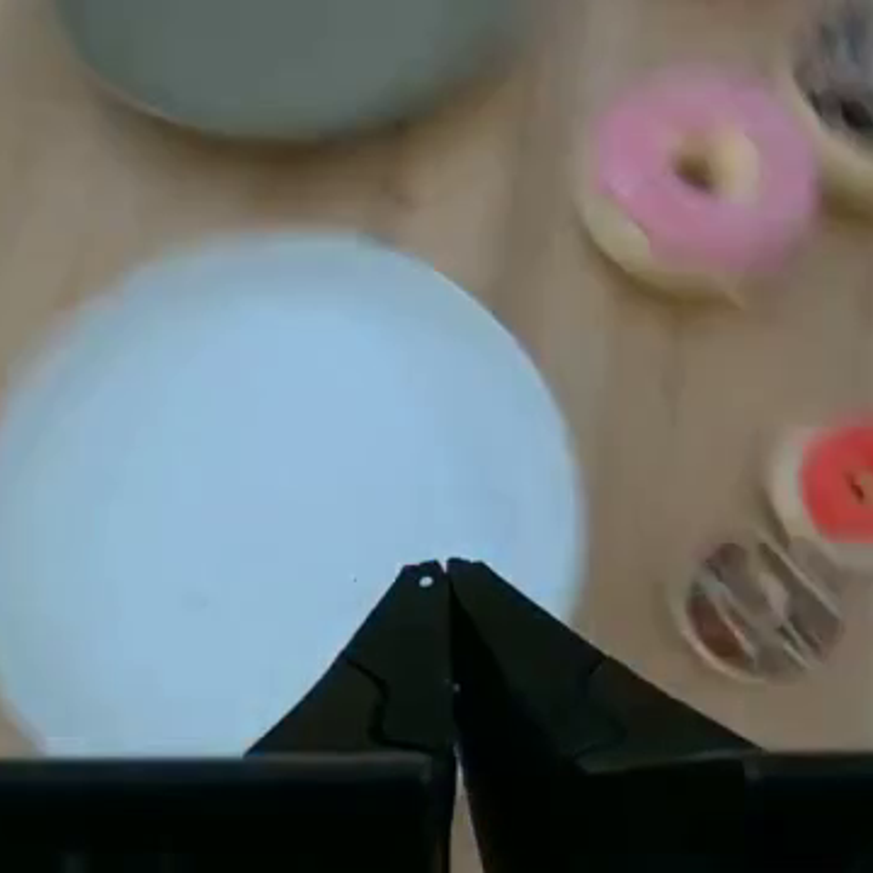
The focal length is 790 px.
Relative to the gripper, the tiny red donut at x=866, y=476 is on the right.
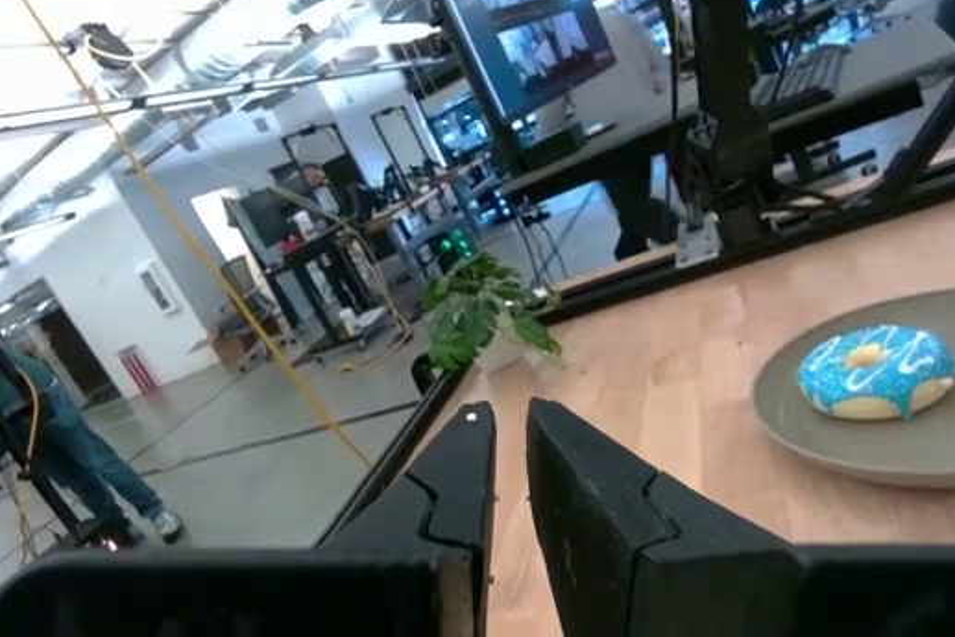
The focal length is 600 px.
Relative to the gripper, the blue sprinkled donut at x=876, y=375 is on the right.
